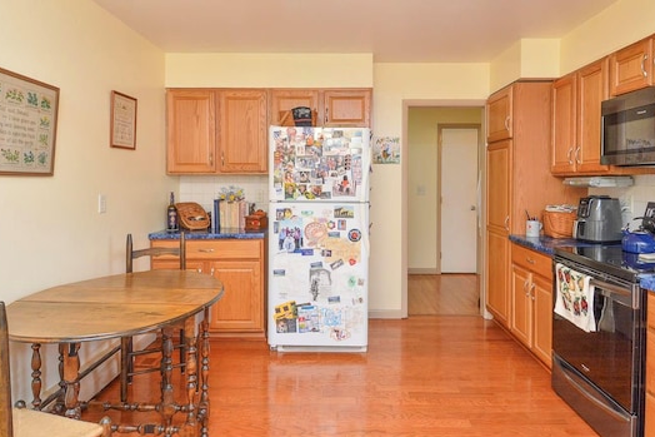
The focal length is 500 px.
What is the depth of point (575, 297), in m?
2.547
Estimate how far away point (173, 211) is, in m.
4.039
